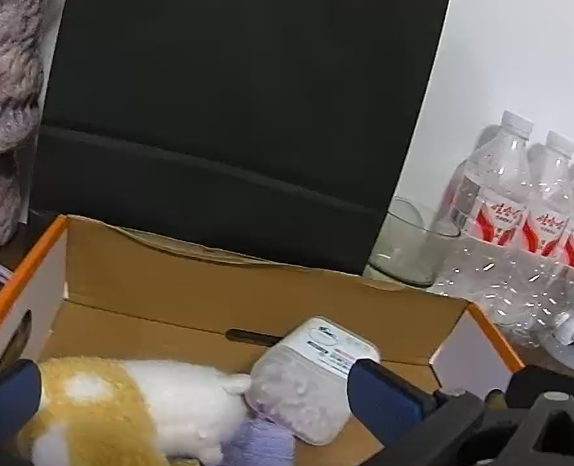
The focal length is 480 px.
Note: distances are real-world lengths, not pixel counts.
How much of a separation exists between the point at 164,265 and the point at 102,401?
0.501 feet

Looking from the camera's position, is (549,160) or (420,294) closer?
(420,294)

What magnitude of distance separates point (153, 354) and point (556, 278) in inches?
16.52

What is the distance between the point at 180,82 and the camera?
0.991ft

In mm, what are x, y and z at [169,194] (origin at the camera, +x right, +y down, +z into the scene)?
(-81, -27, 326)

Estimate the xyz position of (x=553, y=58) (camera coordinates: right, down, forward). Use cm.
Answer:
(28.4, -17.7, 42.3)

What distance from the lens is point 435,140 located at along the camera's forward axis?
451 mm

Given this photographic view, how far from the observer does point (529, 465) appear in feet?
0.214

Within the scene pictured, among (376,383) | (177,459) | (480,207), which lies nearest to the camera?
(376,383)

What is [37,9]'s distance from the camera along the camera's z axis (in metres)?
0.296

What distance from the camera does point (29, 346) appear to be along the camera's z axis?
9.79 inches

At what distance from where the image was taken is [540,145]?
45.1cm

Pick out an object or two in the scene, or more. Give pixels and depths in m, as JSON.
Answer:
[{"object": "open cardboard box", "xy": [96, 287], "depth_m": 0.328}, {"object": "purple knit cloth", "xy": [257, 464], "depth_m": 0.240}, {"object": "black paper bag", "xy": [244, 84], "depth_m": 0.308}, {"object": "yellow-and-white plush toy", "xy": [128, 416], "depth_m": 0.186}]

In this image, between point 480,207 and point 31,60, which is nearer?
point 31,60

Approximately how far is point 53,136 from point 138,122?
0.060 metres

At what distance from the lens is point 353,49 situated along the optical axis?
0.989ft

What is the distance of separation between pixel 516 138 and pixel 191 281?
0.324 m

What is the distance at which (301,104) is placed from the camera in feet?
1.029
